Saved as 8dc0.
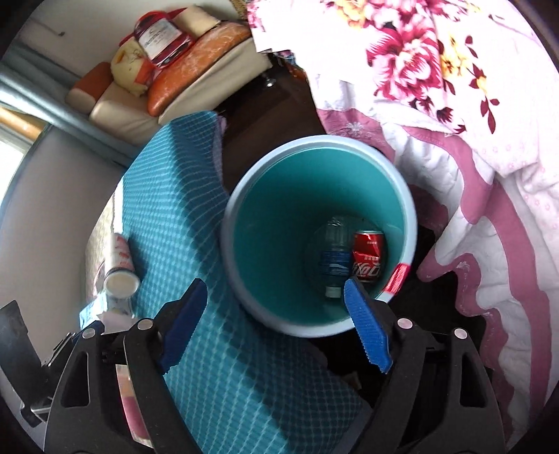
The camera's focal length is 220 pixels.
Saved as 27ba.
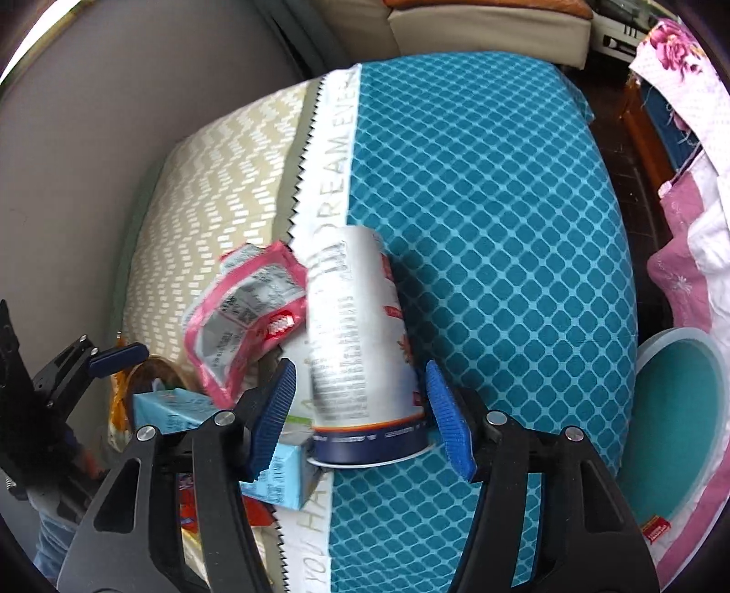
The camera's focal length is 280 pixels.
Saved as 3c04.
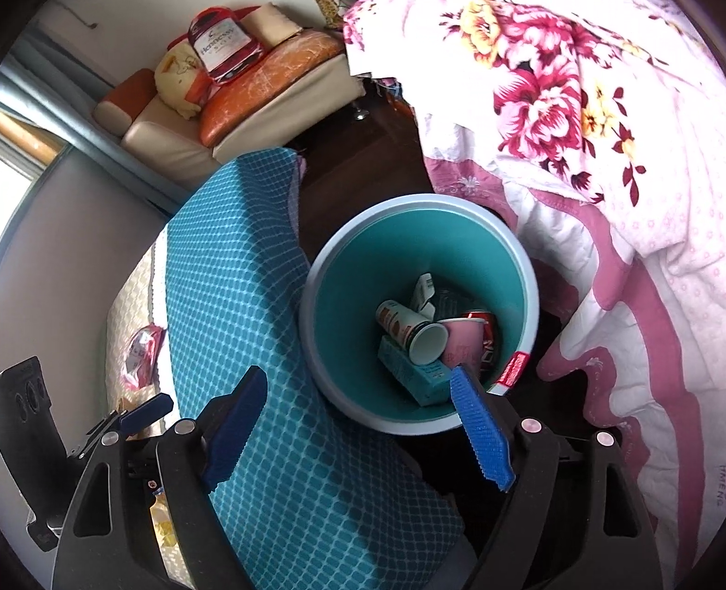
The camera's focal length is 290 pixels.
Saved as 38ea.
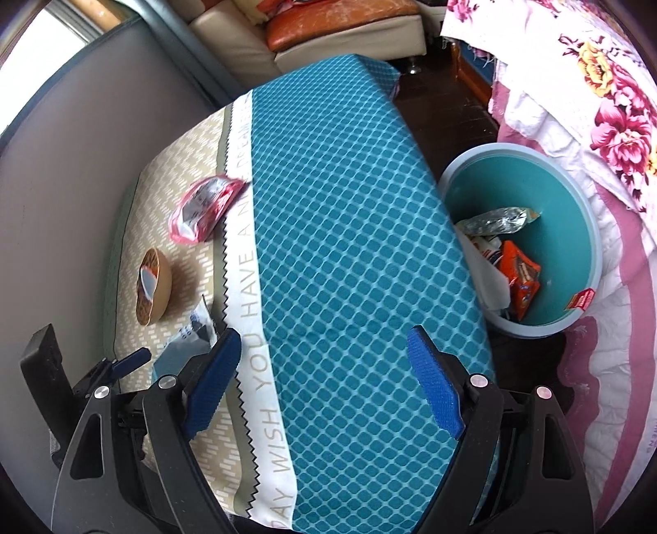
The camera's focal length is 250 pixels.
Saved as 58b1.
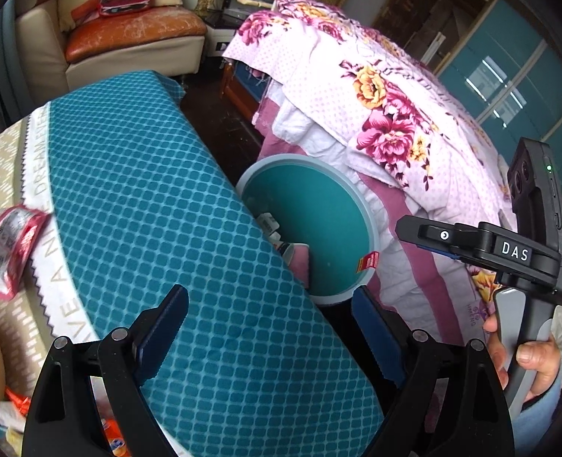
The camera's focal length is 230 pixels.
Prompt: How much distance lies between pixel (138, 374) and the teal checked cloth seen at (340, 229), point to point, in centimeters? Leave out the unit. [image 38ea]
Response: 35.0

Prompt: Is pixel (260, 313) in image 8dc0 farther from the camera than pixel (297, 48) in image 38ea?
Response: no

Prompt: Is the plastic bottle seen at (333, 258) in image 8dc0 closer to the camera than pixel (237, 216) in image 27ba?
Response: no

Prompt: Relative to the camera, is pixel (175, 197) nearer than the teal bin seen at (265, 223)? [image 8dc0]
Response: yes

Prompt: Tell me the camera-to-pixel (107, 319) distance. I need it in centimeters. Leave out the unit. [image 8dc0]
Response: 20.7

